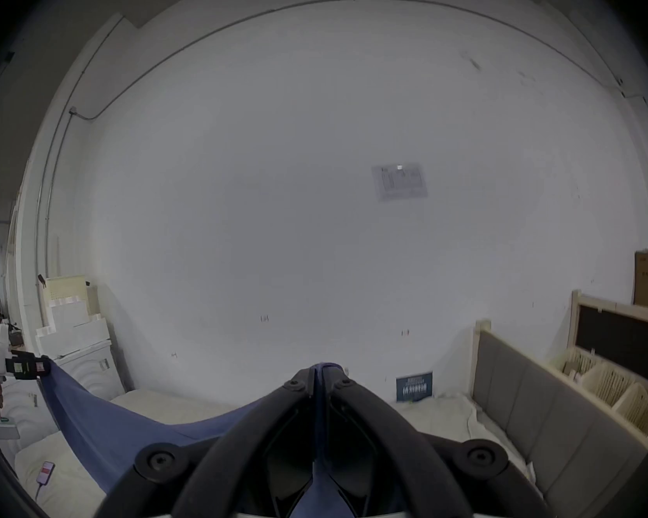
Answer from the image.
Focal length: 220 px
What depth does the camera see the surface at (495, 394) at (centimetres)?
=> 52.7 centimetres.
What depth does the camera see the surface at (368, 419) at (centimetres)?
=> 5.8 centimetres.
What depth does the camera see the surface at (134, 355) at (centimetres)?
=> 105.7 centimetres.
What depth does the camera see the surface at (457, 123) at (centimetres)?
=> 83.4 centimetres.
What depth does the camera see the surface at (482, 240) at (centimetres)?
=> 82.7 centimetres.
